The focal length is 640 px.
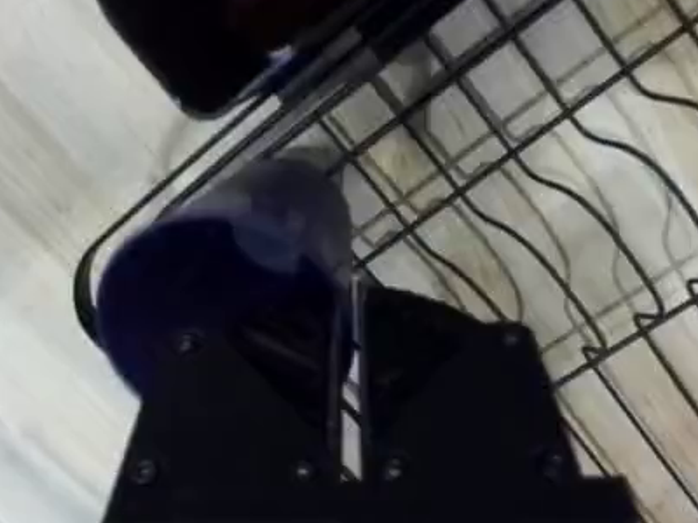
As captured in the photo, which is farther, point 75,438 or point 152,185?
point 75,438

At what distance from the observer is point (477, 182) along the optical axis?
27.9 cm

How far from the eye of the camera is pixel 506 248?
0.306 meters

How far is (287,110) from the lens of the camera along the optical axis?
0.274 metres

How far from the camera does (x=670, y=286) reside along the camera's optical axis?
312 mm

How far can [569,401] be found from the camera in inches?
13.22

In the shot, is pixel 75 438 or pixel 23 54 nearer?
pixel 23 54

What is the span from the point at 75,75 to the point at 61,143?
0.032 meters

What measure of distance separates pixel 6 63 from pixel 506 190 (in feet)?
0.759

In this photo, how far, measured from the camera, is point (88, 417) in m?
0.344

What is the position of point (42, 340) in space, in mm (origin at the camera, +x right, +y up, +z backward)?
(-158, -41, -327)

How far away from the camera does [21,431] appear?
34.8 cm

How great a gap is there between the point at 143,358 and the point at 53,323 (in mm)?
152

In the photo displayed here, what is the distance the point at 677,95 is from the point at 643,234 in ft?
0.213

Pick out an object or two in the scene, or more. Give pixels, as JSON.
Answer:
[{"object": "navy cup", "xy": [225, 274]}]

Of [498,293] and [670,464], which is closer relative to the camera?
[498,293]

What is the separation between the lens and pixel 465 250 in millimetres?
306

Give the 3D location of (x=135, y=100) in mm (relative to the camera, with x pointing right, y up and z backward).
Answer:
(-96, 72, -282)
